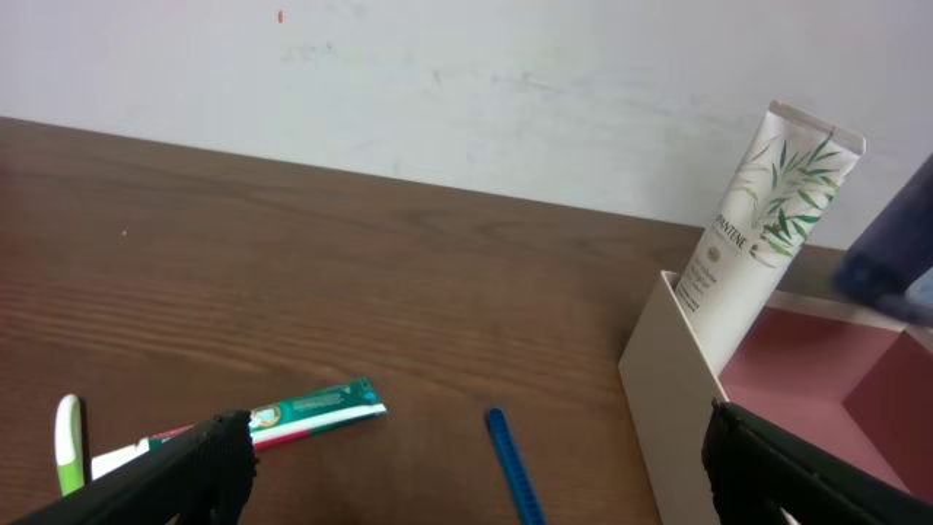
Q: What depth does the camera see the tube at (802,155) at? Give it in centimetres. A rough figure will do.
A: The tube at (802,155) sits 23 centimeters from the camera.
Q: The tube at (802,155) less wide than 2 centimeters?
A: No
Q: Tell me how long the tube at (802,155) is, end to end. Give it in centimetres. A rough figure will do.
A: A ruler laid along the tube at (802,155) would read about 13 centimeters.
